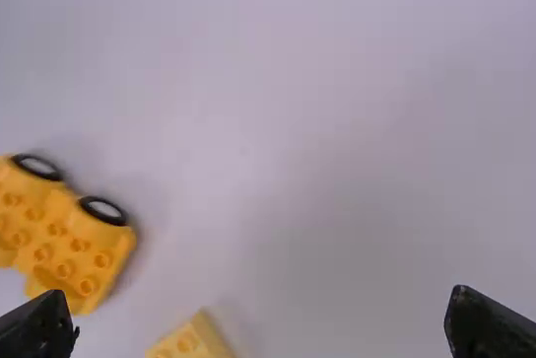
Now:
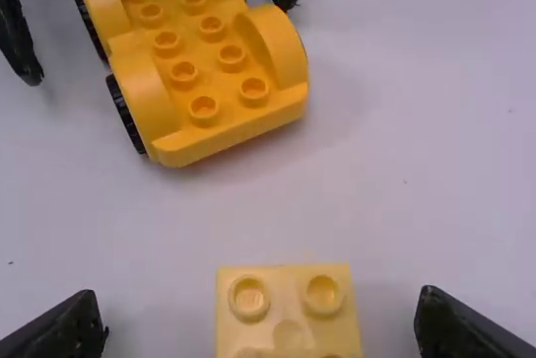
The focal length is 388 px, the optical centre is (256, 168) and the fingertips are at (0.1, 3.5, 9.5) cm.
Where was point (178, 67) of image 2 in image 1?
[59, 272]
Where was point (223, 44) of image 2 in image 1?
[69, 241]
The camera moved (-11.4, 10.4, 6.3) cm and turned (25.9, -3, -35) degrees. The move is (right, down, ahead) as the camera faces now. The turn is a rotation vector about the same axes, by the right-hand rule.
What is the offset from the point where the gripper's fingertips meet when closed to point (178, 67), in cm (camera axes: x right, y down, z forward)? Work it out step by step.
In image 1: (59, 272)
Lens distortion: small
With the camera's turn undone = (59, 272) rotated by (-25.9, 3, 35) degrees = (-29, 318)
Disparity in y = 318 - 67 = 251 px
Pixels from centre = 318 - 168 = 150 px
Depth = (focal length × move down - pixels from centre × move ahead) / disparity = (388 × 10.4 - 150 × 6.3) / 251 = (4035.2 - 945) / 251 = 3090.2 / 251 = 12.3 cm
Right of the camera = (x - centre x) × depth / focal length = (178 - 256) × 12.3 / 388 = -2.5 cm
Down from the camera = (y - centre y) × depth / focal length = (67 - 168) × 12.3 / 388 = -3.2 cm
From the fingertips = (right, down, depth) - fingertips = (-2.5, -3.2, 12.3) - (0.1, 3.5, 9.5) = (-2.6, -6.7, 2.8) cm
Between the fingers? no
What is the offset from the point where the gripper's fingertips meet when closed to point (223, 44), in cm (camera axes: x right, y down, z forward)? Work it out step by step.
In image 1: (69, 241)
Lens distortion: small
With the camera's turn undone = (69, 241) rotated by (-25.9, 3, 35) degrees = (7, 295)
Disparity in y = 295 - 44 = 251 px
Pixels from centre = 295 - 168 = 127 px
Depth = (focal length × move down - pixels from centre × move ahead) / disparity = (388 × 10.4 - 127 × 6.3) / 251 = (4035.2 - 800.1) / 251 = 3235.1 / 251 = 12.9 cm
Right of the camera = (x - centre x) × depth / focal length = (223 - 256) × 12.9 / 388 = -1.1 cm
Down from the camera = (y - centre y) × depth / focal length = (44 - 168) × 12.9 / 388 = -4.1 cm
From the fingertips = (right, down, depth) - fingertips = (-1.1, -4.1, 12.9) - (0.1, 3.5, 9.5) = (-1.2, -7.6, 3.4) cm
Between the fingers? no
